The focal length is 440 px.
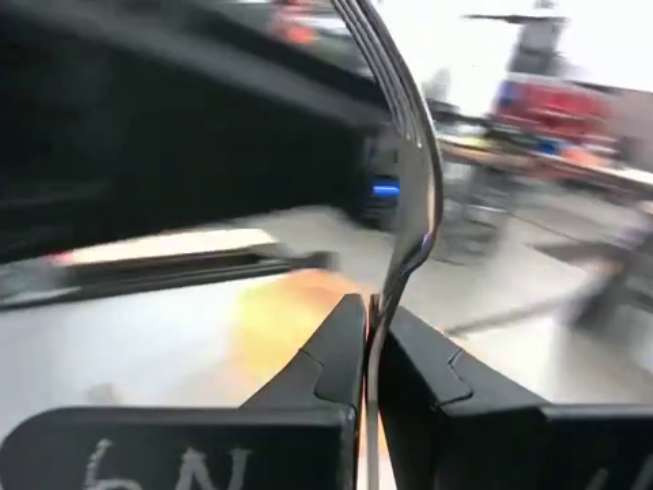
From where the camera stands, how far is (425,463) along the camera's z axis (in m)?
0.068

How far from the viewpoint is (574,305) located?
2.707 m

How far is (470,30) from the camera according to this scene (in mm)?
4020

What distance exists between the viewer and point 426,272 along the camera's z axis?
118.15 inches

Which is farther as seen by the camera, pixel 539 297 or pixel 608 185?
pixel 608 185

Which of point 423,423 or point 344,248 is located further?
point 344,248

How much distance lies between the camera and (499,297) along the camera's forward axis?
112.56 inches

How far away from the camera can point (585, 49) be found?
13.693ft

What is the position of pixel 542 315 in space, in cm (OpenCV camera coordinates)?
(133.8, 43.3, 272.1)

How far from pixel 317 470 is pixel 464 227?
3.746 metres

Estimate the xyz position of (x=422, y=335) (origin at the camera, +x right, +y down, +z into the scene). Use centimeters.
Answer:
(1.8, 1.7, 8.2)

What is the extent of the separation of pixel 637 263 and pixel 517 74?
239.7cm

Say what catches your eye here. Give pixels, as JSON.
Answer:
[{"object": "fork", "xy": [403, 162]}]

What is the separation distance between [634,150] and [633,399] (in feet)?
10.744

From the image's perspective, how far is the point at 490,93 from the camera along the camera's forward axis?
4.165 meters

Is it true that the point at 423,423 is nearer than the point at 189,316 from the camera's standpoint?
Yes

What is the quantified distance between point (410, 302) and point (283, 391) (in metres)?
2.546

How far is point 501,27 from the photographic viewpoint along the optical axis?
397.6cm
